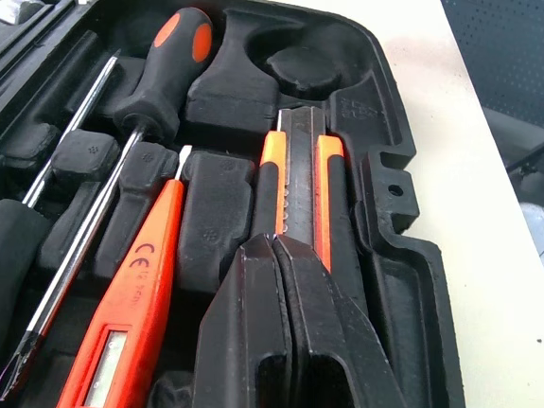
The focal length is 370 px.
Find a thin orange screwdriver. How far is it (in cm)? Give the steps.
Location: (129, 322)
Edges: (95, 312), (162, 338)
Span in pixels = √((162 - 95)² + (338 - 312)²) = 72 px
Actual span ≈ 1.7 cm
Distance from the camera = focal length · actual span / span in pixels = 370 · 1.7 / 72 = 8.7 cm
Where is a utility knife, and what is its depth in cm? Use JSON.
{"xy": [299, 171], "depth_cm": 12.8}
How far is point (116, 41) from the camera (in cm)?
18.0
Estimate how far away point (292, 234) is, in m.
0.112
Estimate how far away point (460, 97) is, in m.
0.209
